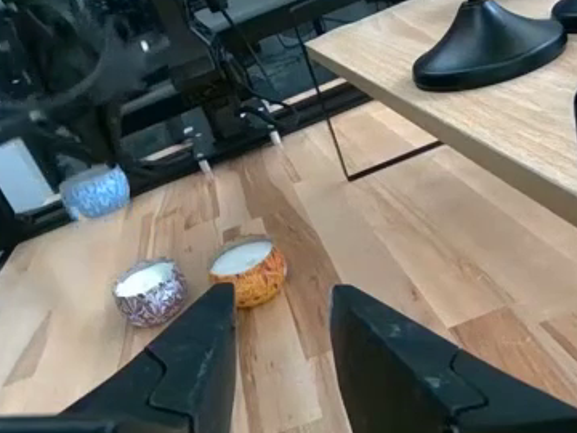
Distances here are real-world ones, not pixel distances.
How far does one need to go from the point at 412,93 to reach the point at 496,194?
207mm

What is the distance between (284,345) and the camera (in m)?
0.362

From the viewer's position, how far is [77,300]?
526 millimetres

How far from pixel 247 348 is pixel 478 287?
0.532 feet

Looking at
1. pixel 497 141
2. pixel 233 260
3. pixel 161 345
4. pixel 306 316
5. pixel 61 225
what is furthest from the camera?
pixel 61 225

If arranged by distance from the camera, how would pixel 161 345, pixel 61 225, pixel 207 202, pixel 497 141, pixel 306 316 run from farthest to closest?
pixel 61 225 > pixel 207 202 > pixel 306 316 > pixel 497 141 > pixel 161 345

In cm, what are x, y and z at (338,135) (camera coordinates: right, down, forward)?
(6.4, -10.5, 67.9)

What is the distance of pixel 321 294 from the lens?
400 mm

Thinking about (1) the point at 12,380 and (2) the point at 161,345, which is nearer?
(2) the point at 161,345

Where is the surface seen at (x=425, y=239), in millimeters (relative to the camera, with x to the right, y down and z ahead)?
(107, 18, 419)

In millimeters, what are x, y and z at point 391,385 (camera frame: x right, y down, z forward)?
(15, 24, 75)

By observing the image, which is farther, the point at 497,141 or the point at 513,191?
the point at 513,191

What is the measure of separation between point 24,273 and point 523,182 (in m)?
0.627

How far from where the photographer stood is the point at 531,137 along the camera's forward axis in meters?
0.185

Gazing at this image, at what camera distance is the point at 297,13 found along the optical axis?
1071mm

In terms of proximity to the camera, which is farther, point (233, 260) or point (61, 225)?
point (61, 225)

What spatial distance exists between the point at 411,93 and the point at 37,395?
1.190ft

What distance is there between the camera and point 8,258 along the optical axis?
707mm

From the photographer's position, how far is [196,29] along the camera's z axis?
2.155 feet

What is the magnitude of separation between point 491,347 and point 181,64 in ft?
1.713

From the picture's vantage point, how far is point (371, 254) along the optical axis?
1.398ft

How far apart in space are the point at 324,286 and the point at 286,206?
163 millimetres

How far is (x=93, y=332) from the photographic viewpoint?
0.459m
